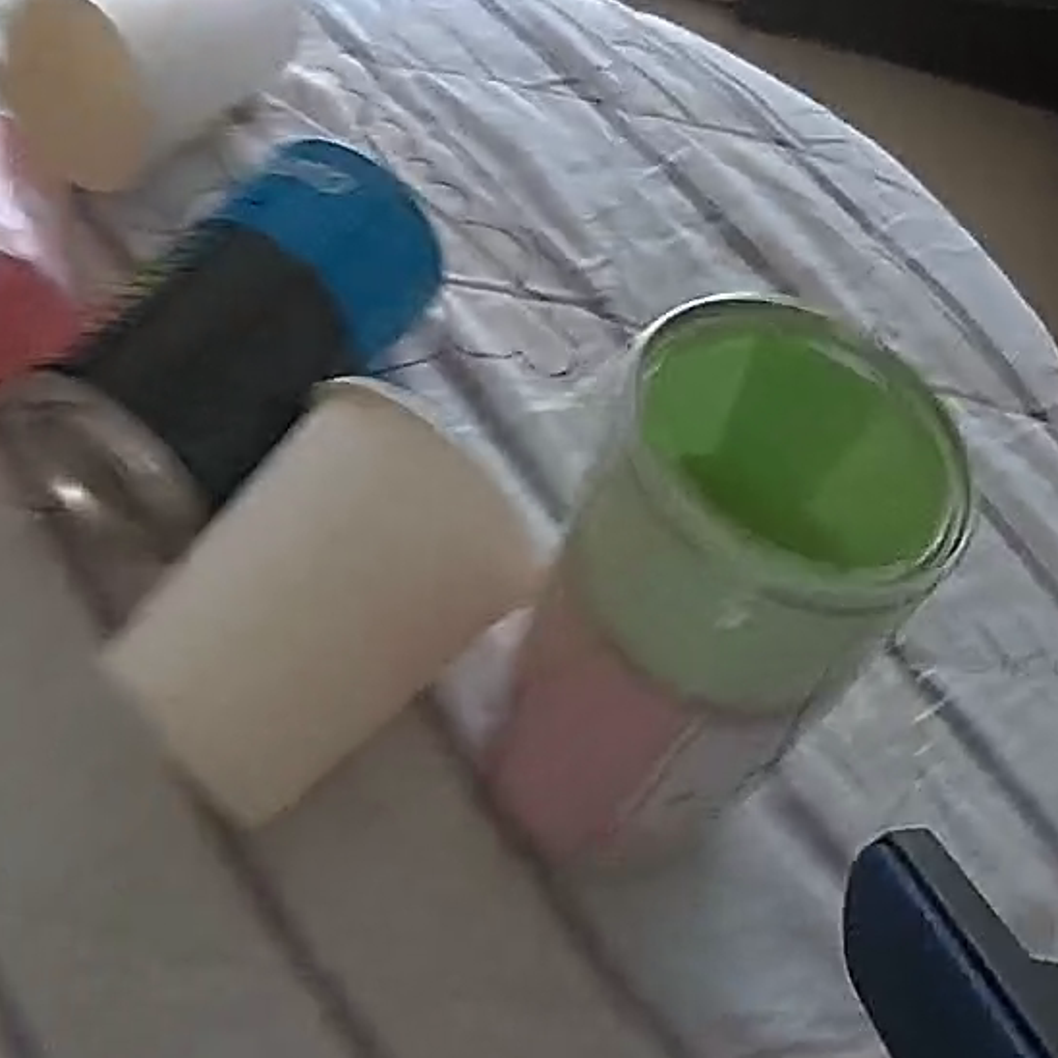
Measured end to end, the cup at pixel 373,551 is approximately 0.09m.
In reality, the cup at pixel 373,551 is 0.06m wide.
